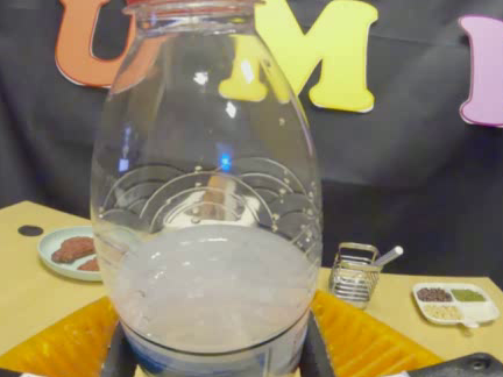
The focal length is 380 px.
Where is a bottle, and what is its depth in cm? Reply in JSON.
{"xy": [206, 192], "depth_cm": 8.4}
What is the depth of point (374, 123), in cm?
75.5
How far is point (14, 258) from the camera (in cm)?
58.1
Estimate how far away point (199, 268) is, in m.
0.085
